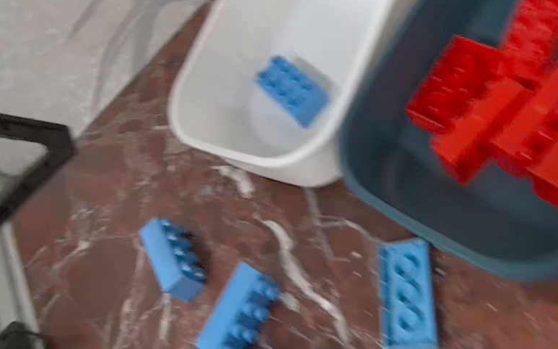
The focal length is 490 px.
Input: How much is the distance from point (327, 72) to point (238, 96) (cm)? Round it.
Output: About 9 cm
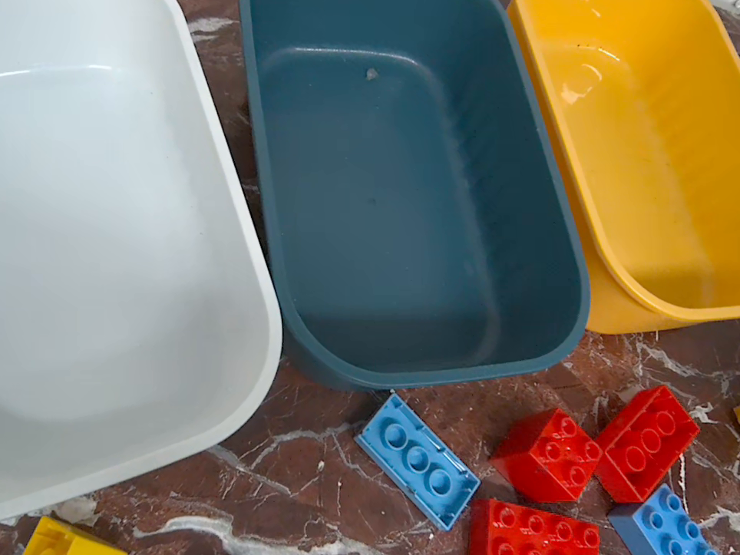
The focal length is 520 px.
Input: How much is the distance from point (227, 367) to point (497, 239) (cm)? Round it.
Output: About 19 cm
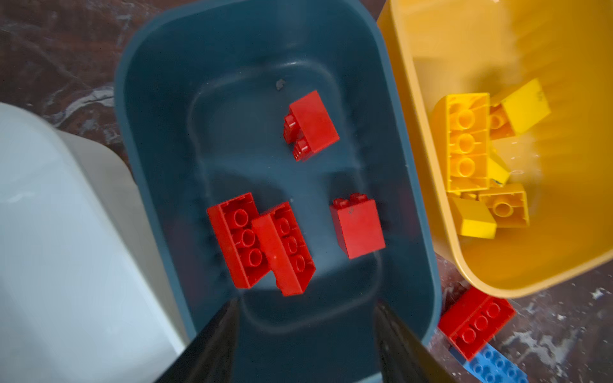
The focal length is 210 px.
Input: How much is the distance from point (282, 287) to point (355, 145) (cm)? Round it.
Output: About 13 cm
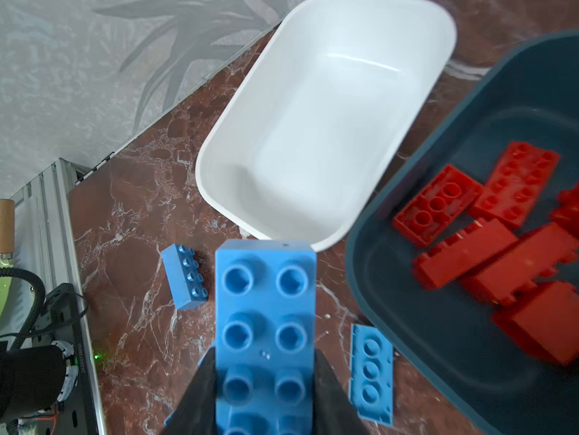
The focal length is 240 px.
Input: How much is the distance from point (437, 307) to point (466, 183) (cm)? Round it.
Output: About 10 cm
